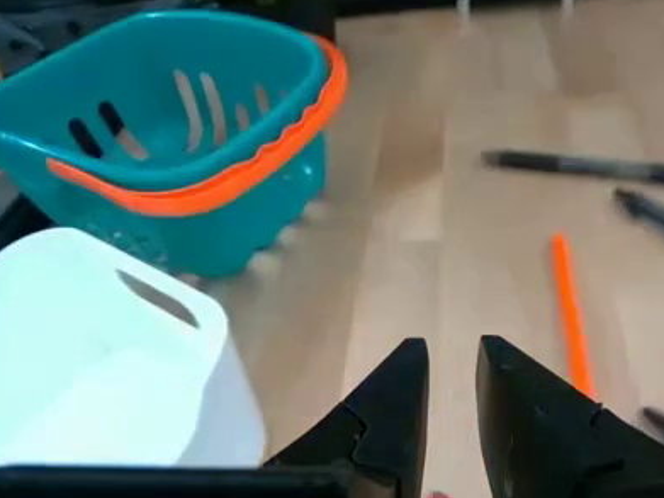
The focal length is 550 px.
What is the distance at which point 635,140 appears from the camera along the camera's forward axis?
36.3 cm

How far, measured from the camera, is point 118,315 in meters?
0.30

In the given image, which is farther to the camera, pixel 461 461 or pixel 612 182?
pixel 612 182

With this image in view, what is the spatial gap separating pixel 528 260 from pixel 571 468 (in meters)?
0.26

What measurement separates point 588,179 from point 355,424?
1.079 ft

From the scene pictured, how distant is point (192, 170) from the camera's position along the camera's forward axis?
0.901 feet

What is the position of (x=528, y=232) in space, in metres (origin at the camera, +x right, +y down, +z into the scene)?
(0.119, -0.010, 0.321)

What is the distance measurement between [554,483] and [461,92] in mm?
432

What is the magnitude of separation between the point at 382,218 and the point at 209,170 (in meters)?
0.12

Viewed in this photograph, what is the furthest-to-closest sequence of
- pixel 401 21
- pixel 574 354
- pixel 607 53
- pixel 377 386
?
pixel 401 21 → pixel 607 53 → pixel 574 354 → pixel 377 386

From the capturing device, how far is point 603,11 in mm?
514

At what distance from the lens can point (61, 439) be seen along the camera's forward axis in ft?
0.94

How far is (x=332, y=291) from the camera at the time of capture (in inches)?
12.72

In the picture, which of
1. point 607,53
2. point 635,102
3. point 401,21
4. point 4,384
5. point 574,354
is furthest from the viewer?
point 401,21

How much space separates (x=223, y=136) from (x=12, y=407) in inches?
9.96

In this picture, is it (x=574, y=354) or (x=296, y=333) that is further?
(x=296, y=333)

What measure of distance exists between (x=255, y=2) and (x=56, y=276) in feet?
0.91

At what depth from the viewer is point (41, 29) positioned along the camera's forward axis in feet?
11.41

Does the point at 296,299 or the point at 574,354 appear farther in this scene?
the point at 296,299

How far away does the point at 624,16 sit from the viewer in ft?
1.63

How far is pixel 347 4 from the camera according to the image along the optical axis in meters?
0.61

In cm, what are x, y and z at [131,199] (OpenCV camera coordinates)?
(-9.4, -2.3, 27.6)

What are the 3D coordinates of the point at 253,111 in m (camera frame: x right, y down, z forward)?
(-0.058, -0.106, 0.439)
